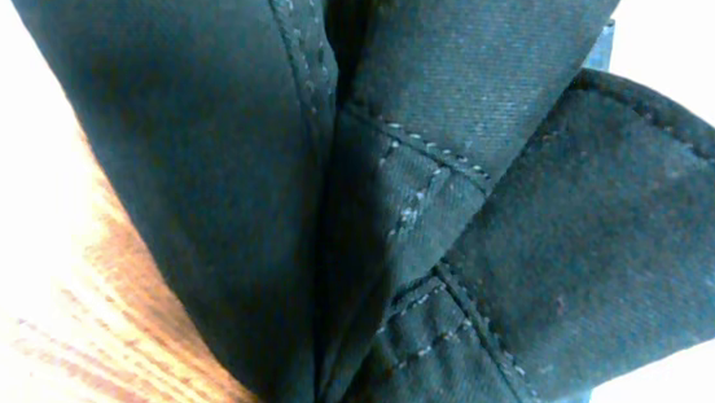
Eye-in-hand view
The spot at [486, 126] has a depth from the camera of 84 mm.
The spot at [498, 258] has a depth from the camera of 91 mm.
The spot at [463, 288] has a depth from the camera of 91 mm.
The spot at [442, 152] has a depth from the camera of 83 mm.
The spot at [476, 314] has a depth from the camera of 89 mm.
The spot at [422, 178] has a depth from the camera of 82 mm.
